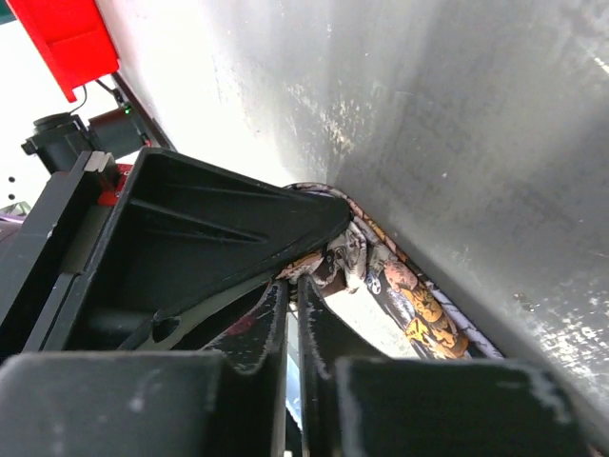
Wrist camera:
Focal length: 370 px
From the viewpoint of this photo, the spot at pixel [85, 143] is 469 mm away.
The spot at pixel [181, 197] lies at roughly 136 mm from the camera.
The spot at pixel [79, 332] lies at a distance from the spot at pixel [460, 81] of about 116 mm.
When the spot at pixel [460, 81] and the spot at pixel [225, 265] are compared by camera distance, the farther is the spot at pixel [225, 265].
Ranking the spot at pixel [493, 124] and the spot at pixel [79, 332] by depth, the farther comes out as the spot at pixel [79, 332].
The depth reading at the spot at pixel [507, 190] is 85 mm.
